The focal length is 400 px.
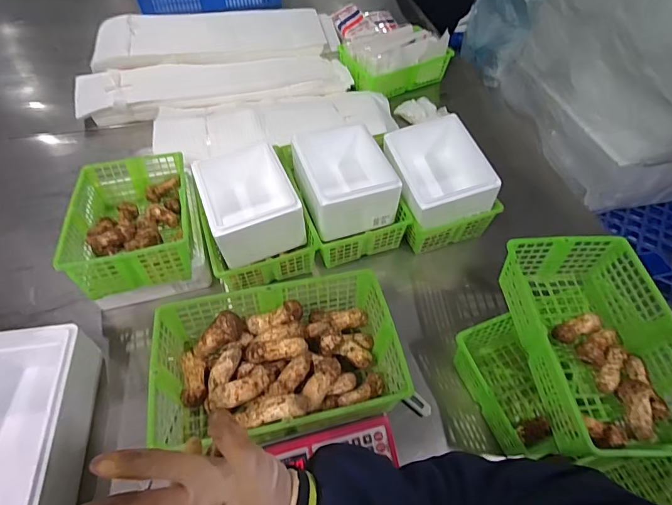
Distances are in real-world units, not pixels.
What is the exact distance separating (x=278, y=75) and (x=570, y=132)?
4.220 feet

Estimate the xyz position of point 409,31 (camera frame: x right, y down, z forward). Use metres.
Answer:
(0.248, -0.739, 1.345)

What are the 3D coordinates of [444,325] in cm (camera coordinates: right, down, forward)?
(22.4, 15.0, 83.1)

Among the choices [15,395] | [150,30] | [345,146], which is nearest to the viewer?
[15,395]

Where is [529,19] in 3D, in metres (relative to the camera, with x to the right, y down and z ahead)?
(0.898, -1.082, 1.864)

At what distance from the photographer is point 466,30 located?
2.41 metres

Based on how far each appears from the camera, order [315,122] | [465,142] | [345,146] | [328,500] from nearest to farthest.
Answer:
1. [328,500]
2. [465,142]
3. [345,146]
4. [315,122]

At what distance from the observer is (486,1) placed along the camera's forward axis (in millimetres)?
2147

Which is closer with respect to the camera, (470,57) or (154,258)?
(154,258)

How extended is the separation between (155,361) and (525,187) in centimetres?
109.6

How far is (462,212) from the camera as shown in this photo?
2.797 feet

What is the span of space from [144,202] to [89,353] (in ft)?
1.22

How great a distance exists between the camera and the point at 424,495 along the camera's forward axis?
13.64 inches

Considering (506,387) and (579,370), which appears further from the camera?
(506,387)

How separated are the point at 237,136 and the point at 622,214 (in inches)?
67.41

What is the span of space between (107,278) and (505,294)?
2.330ft

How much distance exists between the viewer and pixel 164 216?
86.1 cm

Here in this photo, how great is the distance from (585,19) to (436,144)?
1.12 m

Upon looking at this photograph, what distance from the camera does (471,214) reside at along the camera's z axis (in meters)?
0.88

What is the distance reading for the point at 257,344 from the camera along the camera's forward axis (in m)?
0.59

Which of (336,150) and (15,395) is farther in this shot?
(336,150)

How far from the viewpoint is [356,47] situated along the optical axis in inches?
50.05

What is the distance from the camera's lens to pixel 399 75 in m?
1.25
